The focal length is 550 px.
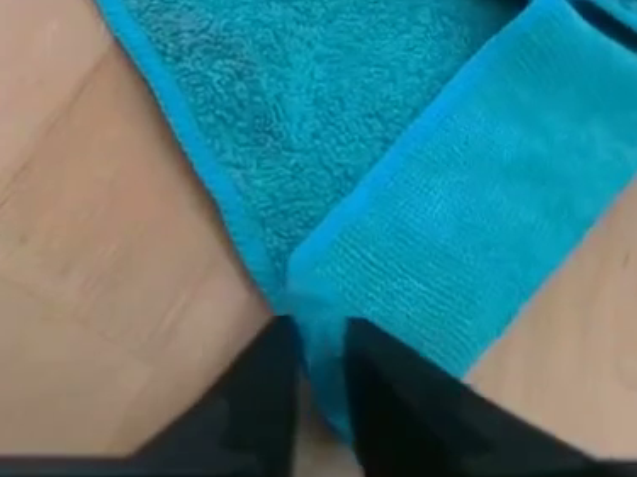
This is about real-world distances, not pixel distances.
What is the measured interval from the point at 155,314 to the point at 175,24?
7.0 centimetres

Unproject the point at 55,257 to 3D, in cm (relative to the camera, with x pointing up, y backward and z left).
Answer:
(-0.4, -10.7, 5.4)

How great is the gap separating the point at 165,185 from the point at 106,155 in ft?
0.05

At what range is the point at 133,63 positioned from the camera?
0.13m

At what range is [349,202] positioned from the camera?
0.13m

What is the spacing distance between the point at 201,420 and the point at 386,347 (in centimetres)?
3.5

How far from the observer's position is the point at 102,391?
0.10 metres

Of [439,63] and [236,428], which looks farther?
[439,63]

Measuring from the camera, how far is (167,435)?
62 mm

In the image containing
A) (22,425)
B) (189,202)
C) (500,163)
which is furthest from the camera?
(500,163)

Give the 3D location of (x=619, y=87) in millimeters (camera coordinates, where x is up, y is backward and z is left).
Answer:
(44, -173, -87)

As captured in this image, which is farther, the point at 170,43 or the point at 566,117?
the point at 566,117

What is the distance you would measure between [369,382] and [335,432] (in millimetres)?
37

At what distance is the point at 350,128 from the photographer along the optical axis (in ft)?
0.46

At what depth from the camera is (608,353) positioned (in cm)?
16.3

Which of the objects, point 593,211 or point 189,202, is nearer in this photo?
point 189,202

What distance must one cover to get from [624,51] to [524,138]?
0.05 metres

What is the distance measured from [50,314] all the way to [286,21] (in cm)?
9.4

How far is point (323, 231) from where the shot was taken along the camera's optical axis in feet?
0.40

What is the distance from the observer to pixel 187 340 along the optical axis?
0.370 feet

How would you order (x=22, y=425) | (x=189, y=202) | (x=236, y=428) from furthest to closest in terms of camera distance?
(x=189, y=202) → (x=22, y=425) → (x=236, y=428)

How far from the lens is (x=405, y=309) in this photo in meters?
0.12

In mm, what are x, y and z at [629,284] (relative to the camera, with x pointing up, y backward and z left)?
(-14, -176, -93)
